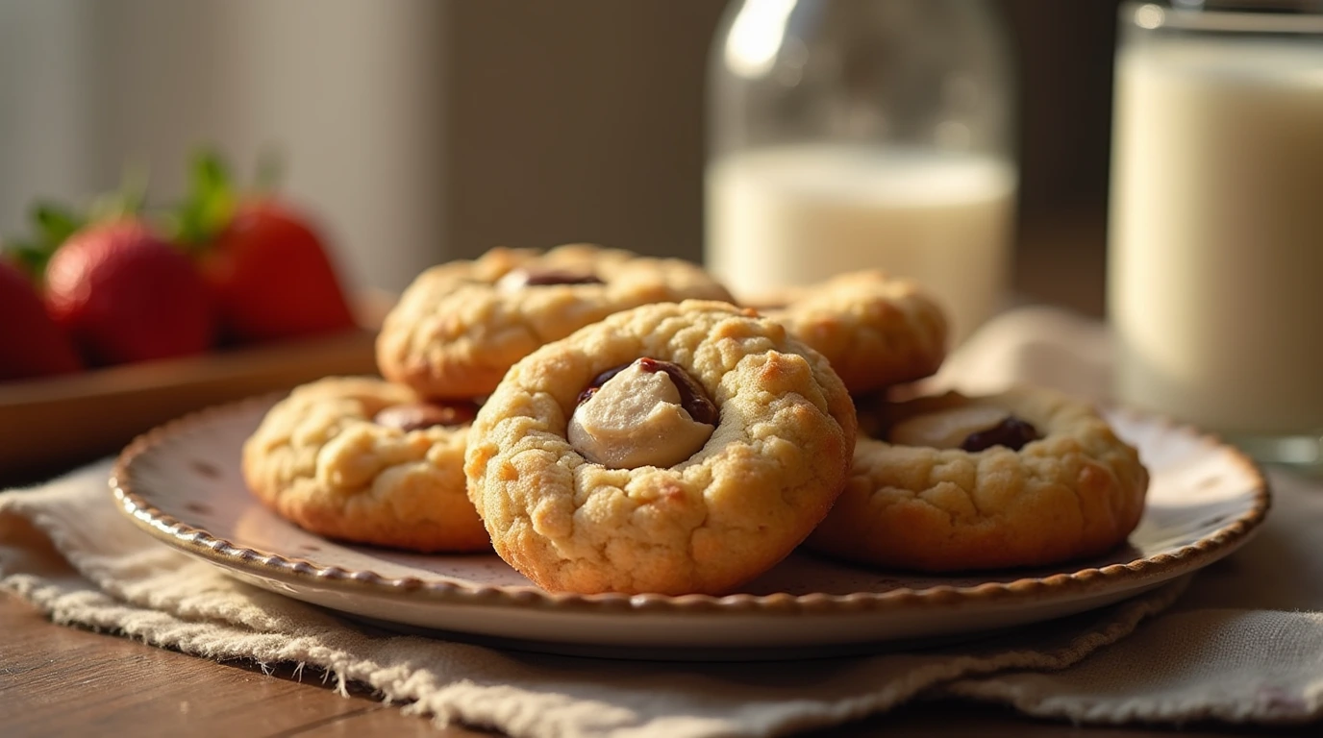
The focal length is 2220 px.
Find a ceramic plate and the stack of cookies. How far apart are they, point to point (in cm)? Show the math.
Ceramic plate: pixel (746, 621), depth ≈ 32.9 cm
Stack of cookies: pixel (680, 431), depth ≈ 35.6 cm
Offset in the image plane ≈ 2.9 cm
Depth offset = 35.6 - 32.9 = 2.7 cm
Straight-line distance = sqrt(offset in the image plane^2 + depth offset^2) = sqrt(2.9^2 + 2.7^2) = 4.0 cm
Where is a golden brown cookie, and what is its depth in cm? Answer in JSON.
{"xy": [661, 452], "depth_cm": 35.5}
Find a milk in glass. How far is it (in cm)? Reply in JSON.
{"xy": [865, 220], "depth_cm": 58.5}
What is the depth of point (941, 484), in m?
0.376
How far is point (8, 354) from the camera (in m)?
0.495
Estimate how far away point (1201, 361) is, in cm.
49.8
